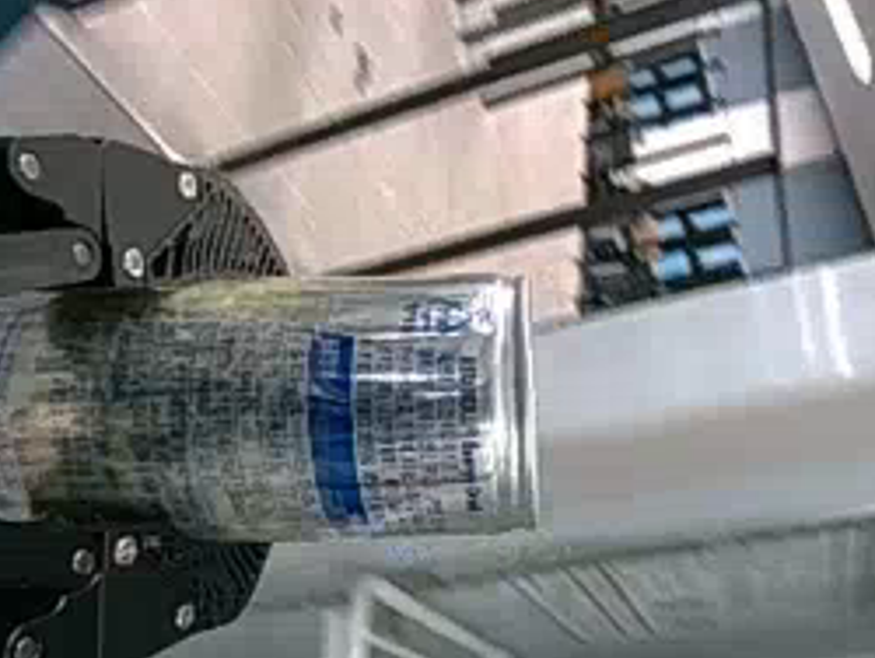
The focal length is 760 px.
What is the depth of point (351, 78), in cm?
167.9
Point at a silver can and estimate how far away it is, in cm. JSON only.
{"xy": [257, 411], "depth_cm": 13.7}
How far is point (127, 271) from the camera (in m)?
0.134
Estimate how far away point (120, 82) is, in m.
0.988
